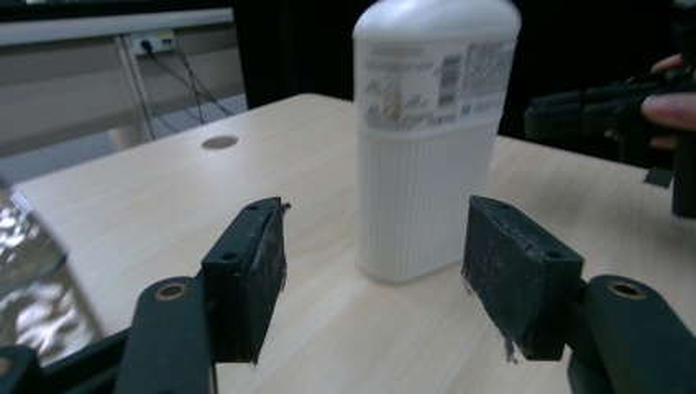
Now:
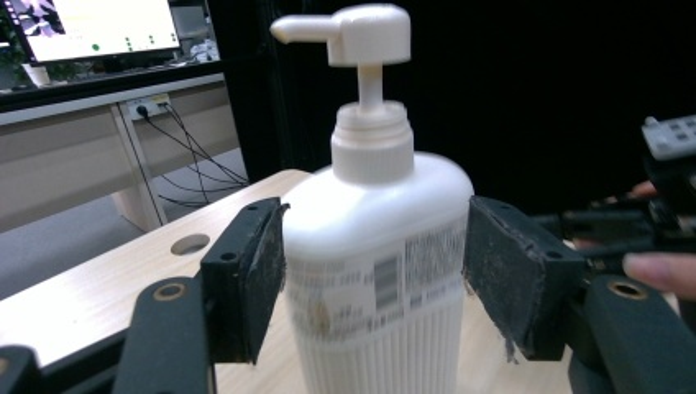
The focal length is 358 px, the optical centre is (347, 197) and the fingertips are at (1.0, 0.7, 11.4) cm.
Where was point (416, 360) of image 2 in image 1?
[459, 169]
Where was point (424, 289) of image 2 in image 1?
[473, 99]
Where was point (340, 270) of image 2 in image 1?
[419, 55]
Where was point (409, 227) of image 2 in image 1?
[472, 30]
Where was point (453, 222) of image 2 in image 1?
[504, 40]
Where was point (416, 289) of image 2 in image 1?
[468, 97]
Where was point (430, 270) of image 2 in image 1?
[481, 81]
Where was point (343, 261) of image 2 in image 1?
[423, 47]
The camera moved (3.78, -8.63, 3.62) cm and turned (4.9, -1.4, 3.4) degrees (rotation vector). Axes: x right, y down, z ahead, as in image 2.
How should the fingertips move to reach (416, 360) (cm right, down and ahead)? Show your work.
Same point in image 1: (459, 169)
Lens distortion: small
Corrected for the turn = (459, 169) rotated by (-4.9, 1.4, -3.4) degrees = (467, 193)
Parallax in y = 193 - 360 = -167 px
Pixels from centre = 193 - 197 = -4 px
Depth = (focal length × move down - pixels from centre × move ahead) / parallax = (358 × (-8.63) - (-4) × 3.62) / (-167) = (-3089.54 - (-14.48)) / (-167) = -3075.06 / (-167) = 18.4 cm
Right of the camera = (x - centre x) × depth / focal length = (416 - 347) × 18.4 / 358 = 3.5 cm
Down from the camera = (y - centre y) × depth / focal length = (360 - 197) × 18.4 / 358 = 8.4 cm
Offset = (right, down, depth) - fingertips = (3.5, 8.4, 18.4) - (1.0, 0.7, 11.4) = (2.5, 7.7, 7.0) cm
Between the fingers? no
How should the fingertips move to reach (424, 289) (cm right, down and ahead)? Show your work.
Same point in image 1: (473, 99)
Lens distortion: small
Corrected for the turn = (473, 99) rotated by (-4.9, 1.4, -3.4) degrees = (475, 123)
Parallax in y = 123 - 289 = -166 px
Pixels from centre = 123 - 197 = -74 px
Depth = (focal length × move down - pixels from centre × move ahead) / parallax = (358 × (-8.63) - (-74) × 3.62) / (-166) = (-3089.54 - (-267.88)) / (-166) = -2821.66 / (-166) = 17.0 cm
Right of the camera = (x - centre x) × depth / focal length = (424 - 347) × 17.0 / 358 = 3.7 cm
Down from the camera = (y - centre y) × depth / focal length = (289 - 197) × 17.0 / 358 = 4.4 cm
Offset = (right, down, depth) - fingertips = (3.7, 4.4, 17.0) - (1.0, 0.7, 11.4) = (2.7, 3.7, 5.6) cm
Between the fingers? no
